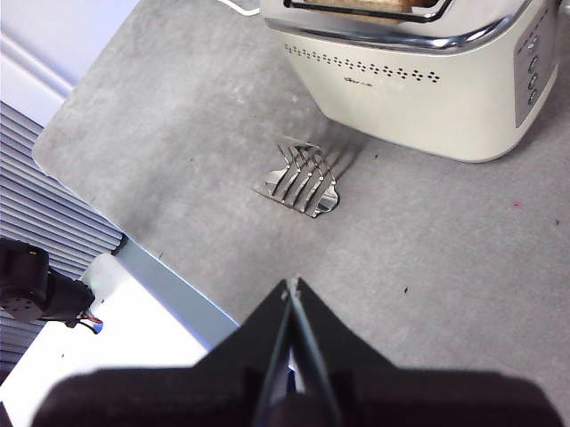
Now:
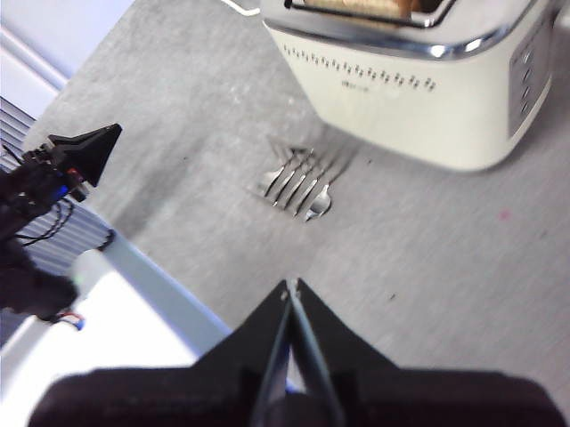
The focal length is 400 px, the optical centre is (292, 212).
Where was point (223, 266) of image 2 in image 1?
[235, 266]
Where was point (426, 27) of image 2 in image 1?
[427, 20]
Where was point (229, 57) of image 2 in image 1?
[231, 57]
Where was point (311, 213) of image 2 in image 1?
[319, 210]
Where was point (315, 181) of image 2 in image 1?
[322, 178]
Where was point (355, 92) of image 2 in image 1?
[359, 87]
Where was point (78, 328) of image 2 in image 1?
[96, 331]
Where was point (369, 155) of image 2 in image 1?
[375, 149]
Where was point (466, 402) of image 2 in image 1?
on the gripper
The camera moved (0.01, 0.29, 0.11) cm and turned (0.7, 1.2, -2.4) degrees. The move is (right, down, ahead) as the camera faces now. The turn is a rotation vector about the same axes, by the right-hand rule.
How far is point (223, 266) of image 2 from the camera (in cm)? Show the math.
Same point in image 1: (235, 266)
Lens distortion: small
Corrected for the turn = (235, 266) rotated by (-0.7, -1.2, 2.4) degrees = (224, 269)
Disparity in y = 269 - 266 = 3 px, too small to triangulate
Depth ≈ 50.4 cm
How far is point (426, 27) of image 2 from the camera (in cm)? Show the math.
Same point in image 1: (427, 20)
Lens distortion: small
Corrected for the turn = (427, 20) rotated by (-0.7, -1.2, 2.4) degrees = (425, 33)
Disparity in y = 33 - 27 = 6 px, too small to triangulate
Depth ≈ 29.3 cm
